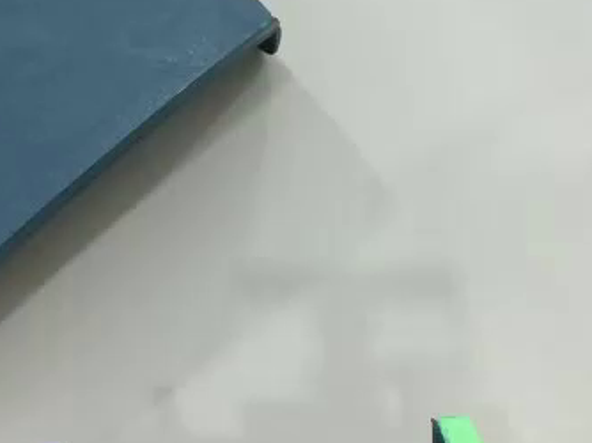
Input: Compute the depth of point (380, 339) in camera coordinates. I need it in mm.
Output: 239 millimetres
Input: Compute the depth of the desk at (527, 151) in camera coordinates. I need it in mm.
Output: 246 millimetres
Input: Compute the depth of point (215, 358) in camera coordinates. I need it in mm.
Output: 243 millimetres
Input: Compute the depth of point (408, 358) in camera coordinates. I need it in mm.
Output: 237 millimetres
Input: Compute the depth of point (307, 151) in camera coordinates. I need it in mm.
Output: 254 millimetres
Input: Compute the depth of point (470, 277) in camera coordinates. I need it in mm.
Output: 240 millimetres
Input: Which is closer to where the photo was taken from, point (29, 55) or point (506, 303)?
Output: Point (29, 55)
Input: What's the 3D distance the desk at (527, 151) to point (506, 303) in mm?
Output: 61 millimetres
